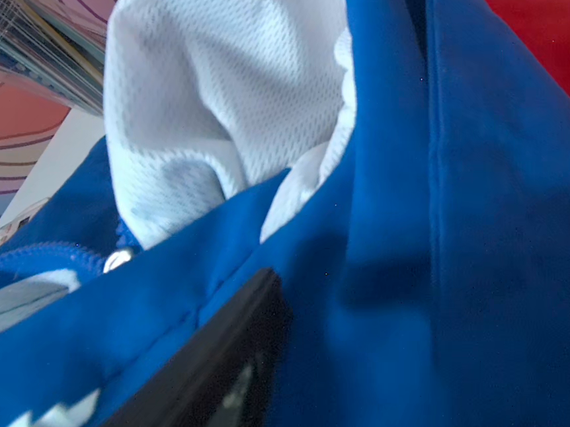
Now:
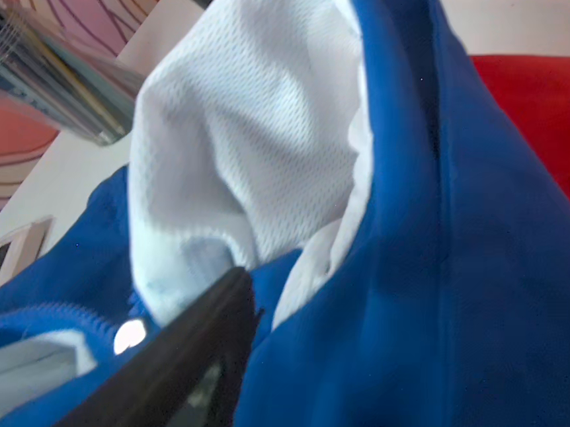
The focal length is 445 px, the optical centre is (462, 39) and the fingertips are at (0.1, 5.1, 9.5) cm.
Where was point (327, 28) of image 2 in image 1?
out of view
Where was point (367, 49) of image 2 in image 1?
out of view
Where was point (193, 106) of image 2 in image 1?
[171, 33]
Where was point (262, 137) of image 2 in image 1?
[248, 66]
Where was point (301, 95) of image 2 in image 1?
[287, 21]
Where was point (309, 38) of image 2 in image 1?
out of view
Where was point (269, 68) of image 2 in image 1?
out of view
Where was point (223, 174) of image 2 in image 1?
[206, 101]
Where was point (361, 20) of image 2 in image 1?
out of view
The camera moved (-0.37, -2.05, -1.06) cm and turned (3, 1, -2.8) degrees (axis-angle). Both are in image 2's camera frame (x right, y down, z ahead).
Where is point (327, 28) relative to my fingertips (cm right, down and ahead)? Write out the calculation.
In image 1: out of view, so can't triangulate
Depth by eye ≈ 15.6 cm
Right of the camera = (x - centre x) * depth / focal length = (327 - 462) * 15.6 / 445 = -4.7 cm
Down from the camera = (y - centre y) * depth / focal length = (28 - 39) * 15.6 / 445 = -0.4 cm
Offset = (right, down, depth) - fingertips = (-4.7, -0.4, 15.6) - (0.1, 5.1, 9.5) = (-4.8, -5.5, 6.1) cm
Between the fingers? no
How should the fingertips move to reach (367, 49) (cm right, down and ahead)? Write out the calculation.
In image 1: out of view, so can't triangulate
Depth by eye ≈ 13.1 cm
Right of the camera = (x - centre x) * depth / focal length = (367 - 462) * 13.1 / 445 = -2.8 cm
Down from the camera = (y - centre y) * depth / focal length = (49 - 39) * 13.1 / 445 = 0.3 cm
Offset = (right, down, depth) - fingertips = (-2.8, 0.3, 13.1) - (0.1, 5.1, 9.5) = (-2.9, -4.8, 3.6) cm
Between the fingers? no
